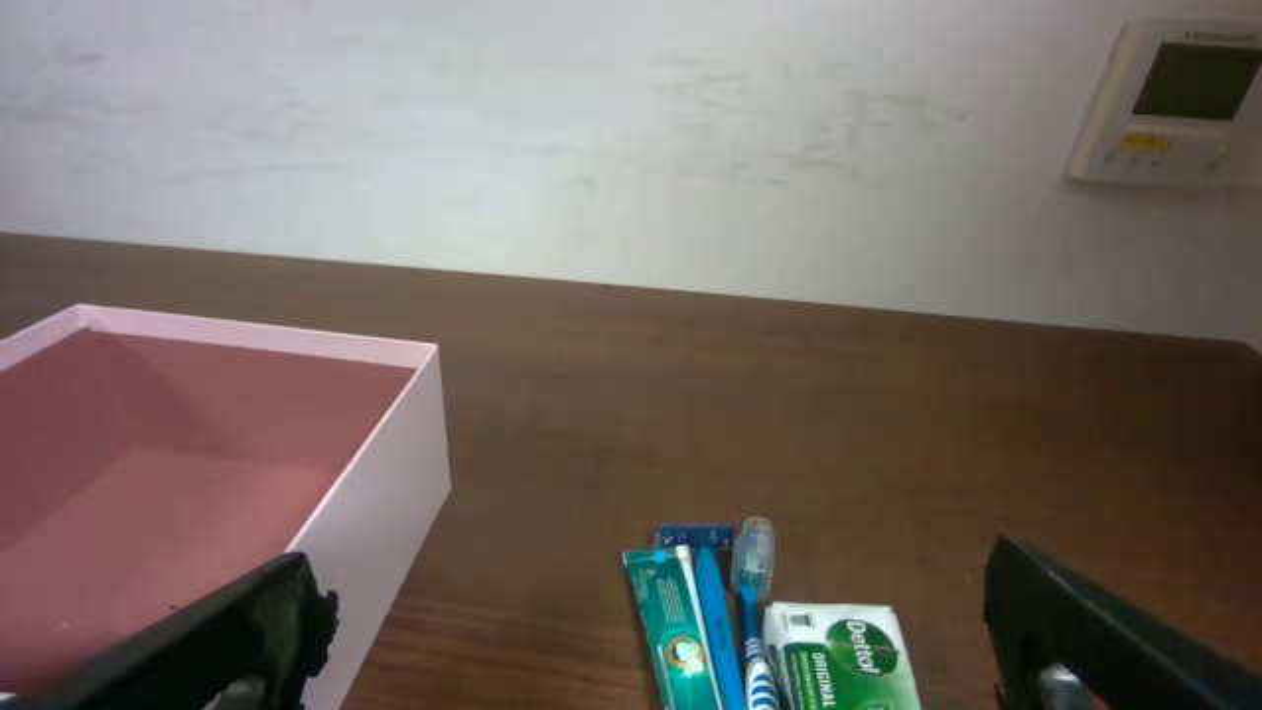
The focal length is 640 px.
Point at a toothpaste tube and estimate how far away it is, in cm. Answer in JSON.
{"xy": [659, 568], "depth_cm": 30.6}
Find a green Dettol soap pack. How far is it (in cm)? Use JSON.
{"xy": [835, 641], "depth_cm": 25.1}
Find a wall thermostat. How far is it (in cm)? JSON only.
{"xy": [1172, 127], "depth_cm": 53.3}
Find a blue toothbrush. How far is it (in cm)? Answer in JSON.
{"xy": [756, 543], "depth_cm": 30.7}
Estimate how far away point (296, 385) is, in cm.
33.3
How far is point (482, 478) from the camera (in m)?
0.372
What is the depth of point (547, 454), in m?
0.395
